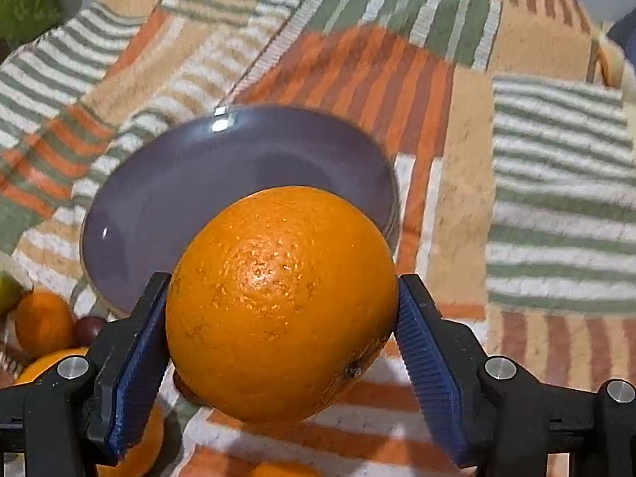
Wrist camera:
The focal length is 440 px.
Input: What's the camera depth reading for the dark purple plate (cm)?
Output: 27.8
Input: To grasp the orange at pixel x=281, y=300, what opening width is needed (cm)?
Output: 5.0
